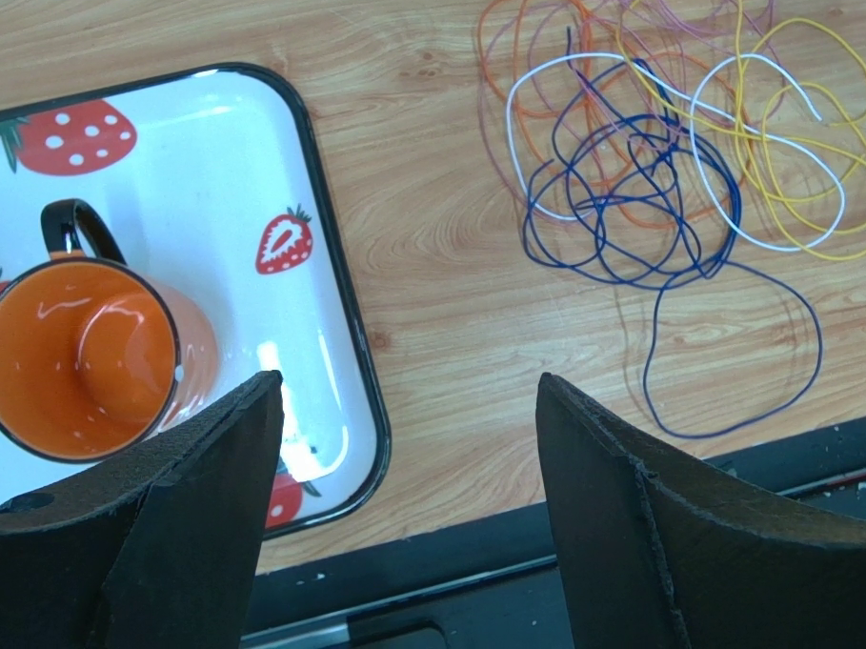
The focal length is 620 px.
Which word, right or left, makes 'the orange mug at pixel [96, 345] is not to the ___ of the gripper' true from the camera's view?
Right.
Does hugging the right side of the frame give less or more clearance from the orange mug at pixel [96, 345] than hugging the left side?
More.
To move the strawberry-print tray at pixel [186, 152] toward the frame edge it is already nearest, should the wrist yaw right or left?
Right.
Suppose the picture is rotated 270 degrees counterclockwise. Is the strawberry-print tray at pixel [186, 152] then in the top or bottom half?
Top.
